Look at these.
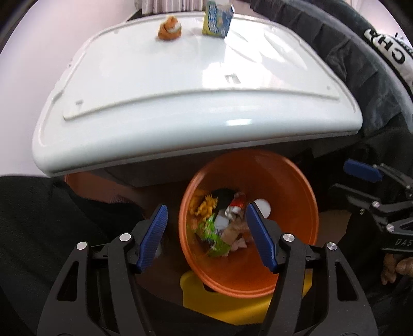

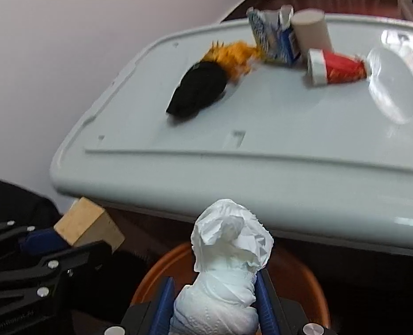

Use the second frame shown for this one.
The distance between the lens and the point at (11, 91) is 55.0 cm.
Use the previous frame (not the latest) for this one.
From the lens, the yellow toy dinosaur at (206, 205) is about 39.3 cm away.
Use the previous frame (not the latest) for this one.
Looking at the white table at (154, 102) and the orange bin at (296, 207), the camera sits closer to the white table.
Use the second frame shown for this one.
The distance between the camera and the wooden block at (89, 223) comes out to 17.1 cm.
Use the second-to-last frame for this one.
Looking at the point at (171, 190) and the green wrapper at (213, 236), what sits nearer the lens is the green wrapper at (213, 236).
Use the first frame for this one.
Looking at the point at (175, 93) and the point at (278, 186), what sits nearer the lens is the point at (175, 93).
